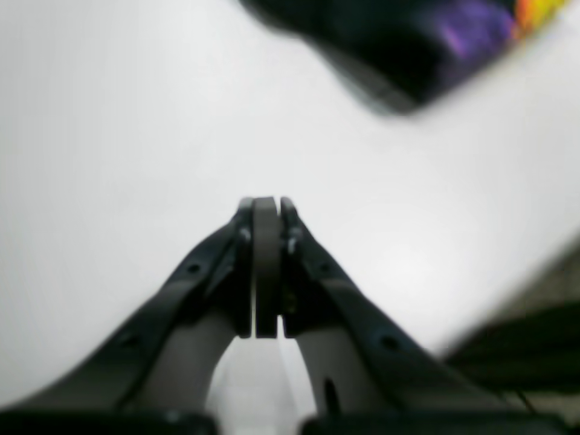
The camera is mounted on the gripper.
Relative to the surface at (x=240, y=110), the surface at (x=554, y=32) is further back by four centimetres.
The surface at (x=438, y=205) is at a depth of nineteen centimetres.
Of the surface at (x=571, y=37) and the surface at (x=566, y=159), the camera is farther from the surface at (x=571, y=37).
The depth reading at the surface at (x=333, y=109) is twenty-two centimetres.
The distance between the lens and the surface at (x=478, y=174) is twenty centimetres.
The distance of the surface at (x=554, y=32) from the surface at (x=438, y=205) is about eighteen centimetres.
